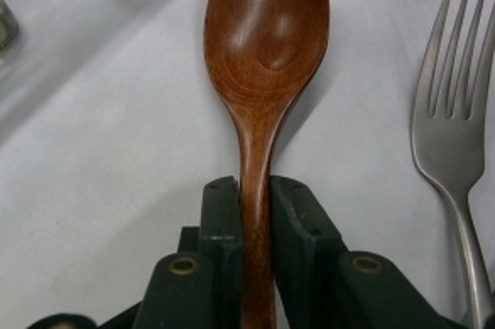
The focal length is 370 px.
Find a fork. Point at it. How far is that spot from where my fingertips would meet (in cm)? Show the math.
Where the fingertips would meet: at (253, 206), depth ≈ 11.4 cm
Fork: at (448, 118), depth ≈ 12.2 cm
Ahead = object depth - fingertip depth = 12.2 - 11.4 = 0.8 cm
Right of the fingertips ≈ 6.6 cm
Down from the fingertips ≈ -2.9 cm
Distance = sqrt(ahead^2 + right^2 + down^2) = sqrt(0.8^2 + 6.6^2 + (-2.9)^2) = 7.3 cm
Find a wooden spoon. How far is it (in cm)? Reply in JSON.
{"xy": [269, 14], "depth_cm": 10.4}
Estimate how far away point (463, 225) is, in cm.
11.3
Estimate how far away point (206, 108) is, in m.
0.124
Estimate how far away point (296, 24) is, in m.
0.102
